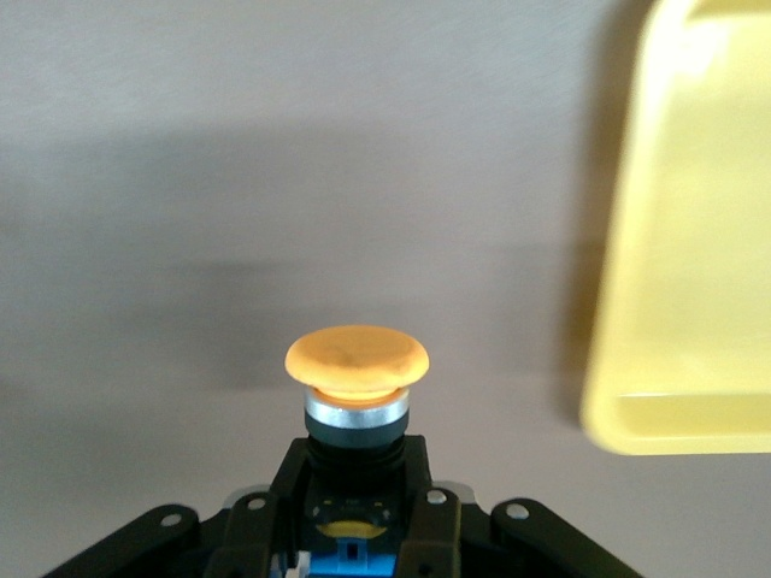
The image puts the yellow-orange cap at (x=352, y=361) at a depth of 12.1 cm.
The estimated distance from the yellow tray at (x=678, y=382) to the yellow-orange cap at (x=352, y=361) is 27.0 cm.
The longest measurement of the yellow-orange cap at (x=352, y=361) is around 3.8 cm.
